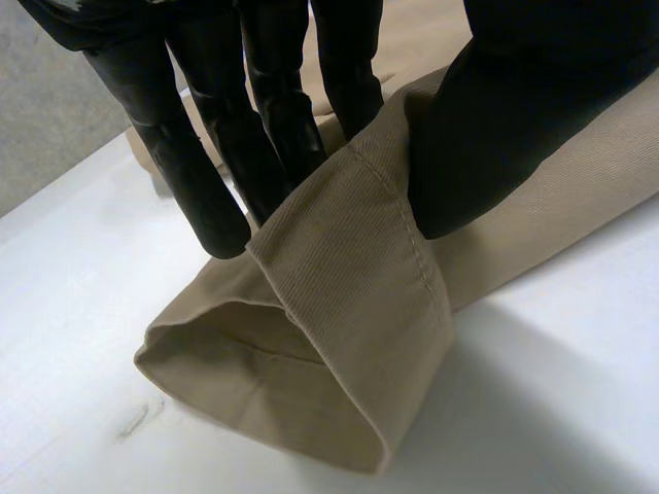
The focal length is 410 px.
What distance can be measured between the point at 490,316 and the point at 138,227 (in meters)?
0.28

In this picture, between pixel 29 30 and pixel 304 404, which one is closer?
pixel 304 404

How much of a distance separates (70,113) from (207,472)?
0.63 m

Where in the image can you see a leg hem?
(350, 310)

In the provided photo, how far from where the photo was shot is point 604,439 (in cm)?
10.5

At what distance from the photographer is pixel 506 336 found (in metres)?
0.13

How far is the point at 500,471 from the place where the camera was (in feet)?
0.36

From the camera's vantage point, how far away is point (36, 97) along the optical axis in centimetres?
56.3

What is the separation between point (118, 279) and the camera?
278mm

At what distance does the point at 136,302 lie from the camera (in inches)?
9.73

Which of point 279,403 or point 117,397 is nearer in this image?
point 279,403

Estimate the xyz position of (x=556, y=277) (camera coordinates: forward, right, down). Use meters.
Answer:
(0.140, 0.079, 0.009)

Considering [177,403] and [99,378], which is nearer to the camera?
[177,403]

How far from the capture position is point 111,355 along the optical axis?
0.722 ft

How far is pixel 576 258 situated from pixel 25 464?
254 millimetres

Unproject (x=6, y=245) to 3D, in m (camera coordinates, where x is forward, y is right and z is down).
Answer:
(0.471, -0.381, -0.006)

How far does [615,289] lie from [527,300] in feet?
0.09

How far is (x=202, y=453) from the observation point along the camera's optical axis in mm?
151
